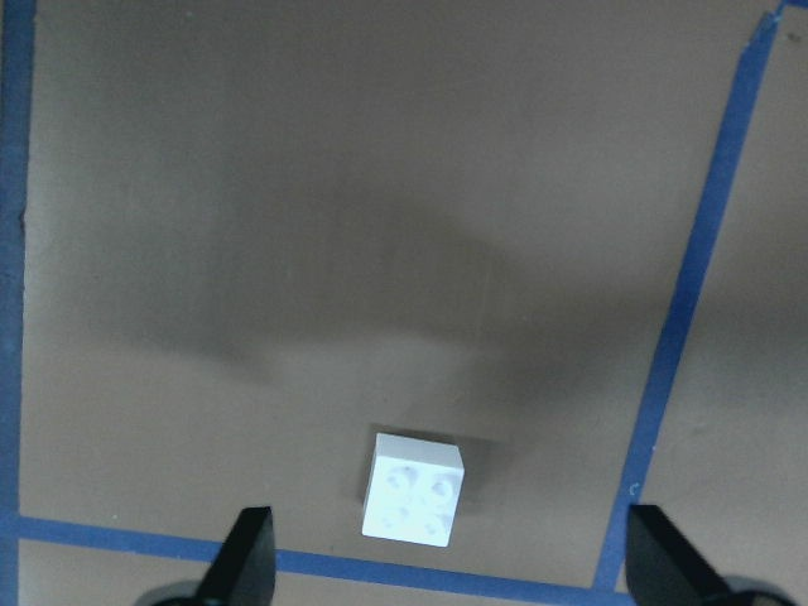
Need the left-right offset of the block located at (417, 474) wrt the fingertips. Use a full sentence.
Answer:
Measured left/right from the fingertips, the block located at (417, 474) sits 0.9 centimetres left.
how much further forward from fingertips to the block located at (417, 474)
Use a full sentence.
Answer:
Measured along the approach axis, the fingertips are short of the block located at (417, 474) by 4.7 centimetres.
